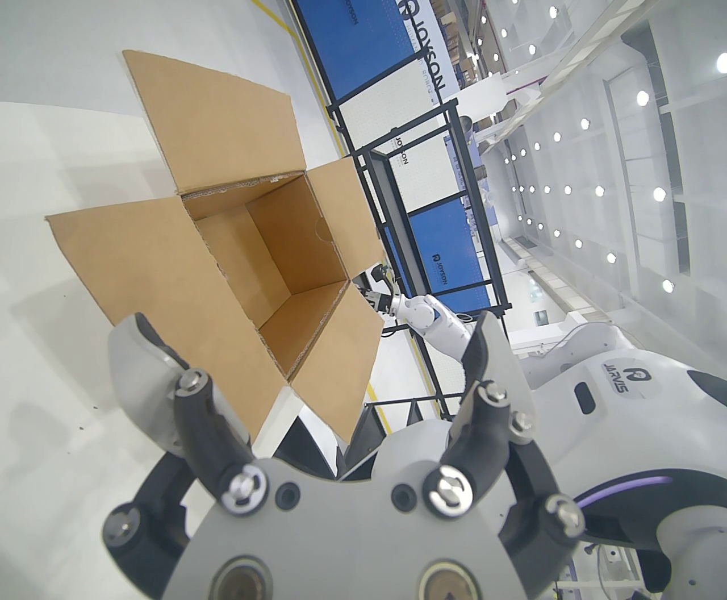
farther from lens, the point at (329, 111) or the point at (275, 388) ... point at (329, 111)
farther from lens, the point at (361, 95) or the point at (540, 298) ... point at (540, 298)
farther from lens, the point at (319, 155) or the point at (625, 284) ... point at (625, 284)
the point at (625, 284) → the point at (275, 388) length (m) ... 5.78
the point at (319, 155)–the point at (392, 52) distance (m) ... 1.30
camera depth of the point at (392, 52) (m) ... 2.58
